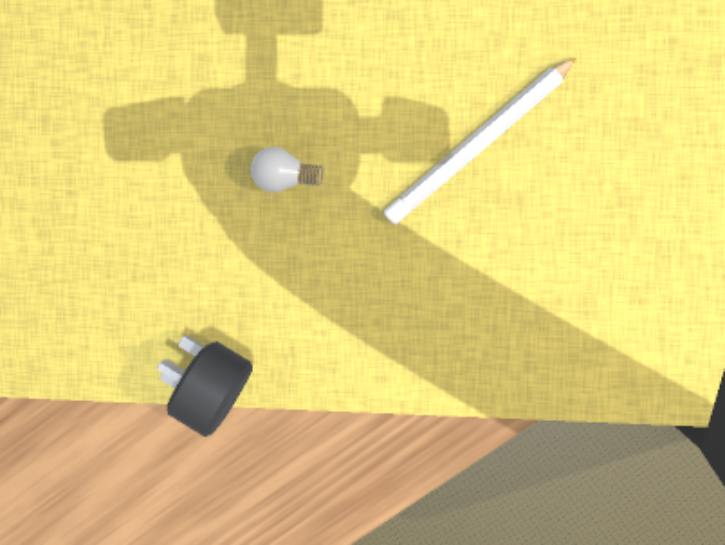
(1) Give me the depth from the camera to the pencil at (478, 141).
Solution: ~0.363m
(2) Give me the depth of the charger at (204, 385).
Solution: ~0.355m
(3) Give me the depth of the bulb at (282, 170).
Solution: ~0.360m
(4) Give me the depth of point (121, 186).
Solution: ~0.392m
